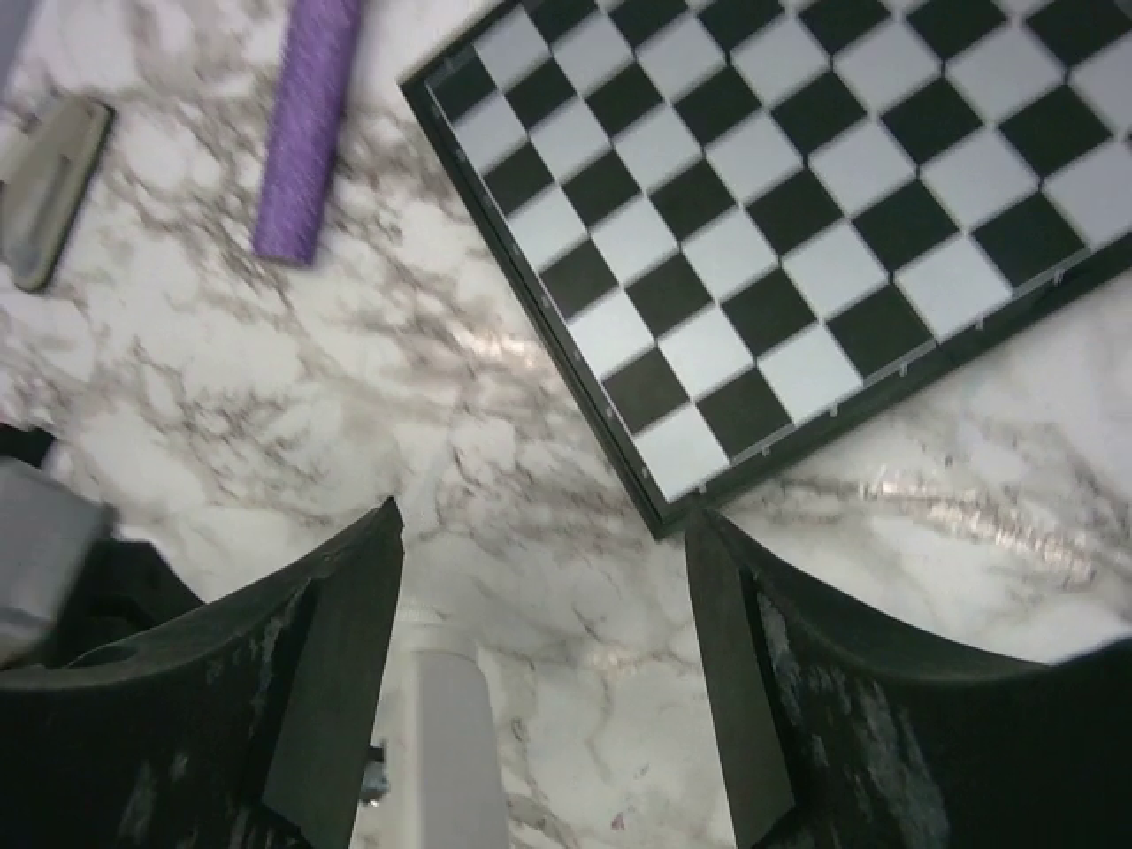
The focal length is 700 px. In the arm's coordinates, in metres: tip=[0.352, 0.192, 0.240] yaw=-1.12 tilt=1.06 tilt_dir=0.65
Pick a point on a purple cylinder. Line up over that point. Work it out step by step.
Purple cylinder: at (324, 27)
Where the gripper would land: (699, 527)
Error right in the image ≈ -0.212 m
Error up in the image ≈ 0.307 m
Image right, in the arm's axes = (cos(yaw), sin(yaw)) = (cos(-1.12), sin(-1.12)) = (0.436, -0.900)
Image up, in the arm's axes = (-sin(yaw), cos(yaw)) = (0.900, 0.436)
Move = error right × image right + error up × image up = -0.212 × (0.436, -0.900) + 0.307 × (0.900, 0.436) = (0.184, 0.325) m
Target = tip + move = (0.352, 0.192) + (0.184, 0.325) = (0.536, 0.517) m
Length of the move = √(0.184² + 0.325²) = 0.373 m
Lined up before moving (within 0.02 m)? 0.373 ≥ 0.02, so no
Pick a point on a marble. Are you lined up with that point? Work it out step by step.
Marble: at (230, 397)
Where the gripper would land: (699, 527)
Error right in the image ≈ -0.309 m
Error up in the image ≈ 0.089 m
Image right, in the arm's axes = (cos(yaw), sin(yaw)) = (cos(-1.12), sin(-1.12)) = (0.436, -0.900)
Image up, in the arm's axes = (-sin(yaw), cos(yaw)) = (0.900, 0.436)
Move = error right × image right + error up × image up = -0.309 × (0.436, -0.900) + 0.089 × (0.900, 0.436) = (-0.055, 0.317) m
Target = tip + move = (0.352, 0.192) + (-0.055, 0.317) = (0.297, 0.509) m
Length of the move = √((-0.055)² + 0.317²) = 0.322 m
Lined up (within 0.02 m)? 0.322 ≥ 0.02, so no
